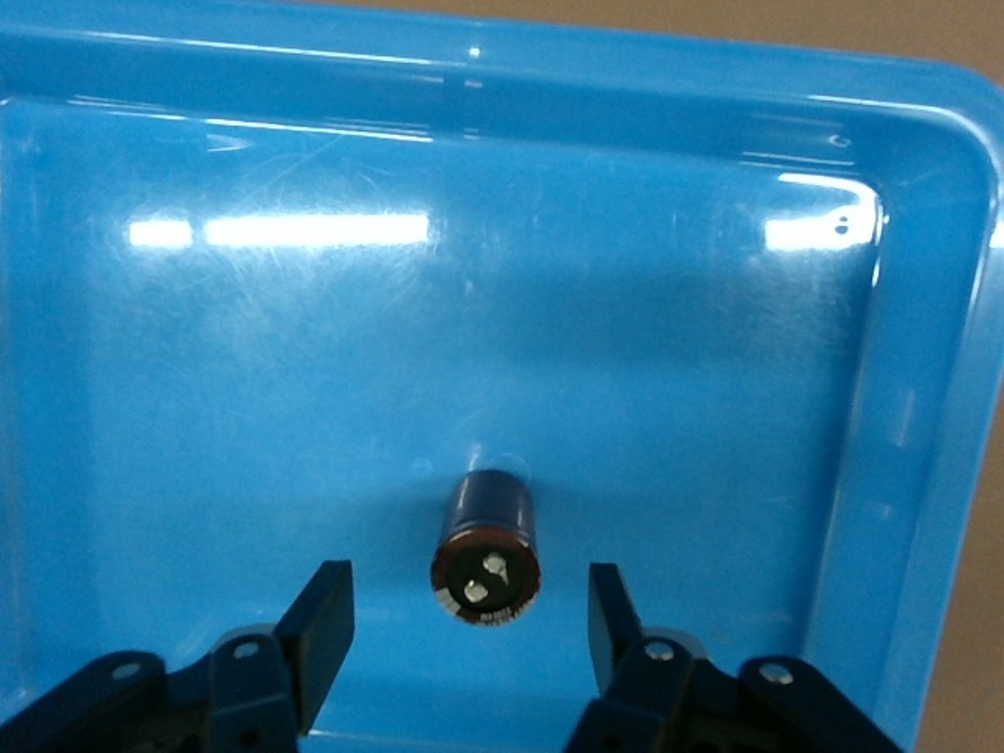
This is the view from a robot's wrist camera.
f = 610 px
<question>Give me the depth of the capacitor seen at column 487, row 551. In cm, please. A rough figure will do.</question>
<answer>16</answer>
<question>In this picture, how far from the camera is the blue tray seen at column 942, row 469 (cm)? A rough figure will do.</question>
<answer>18</answer>
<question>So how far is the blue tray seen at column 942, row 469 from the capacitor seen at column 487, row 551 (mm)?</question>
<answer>137</answer>
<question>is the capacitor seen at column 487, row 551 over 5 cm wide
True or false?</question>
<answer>False.</answer>
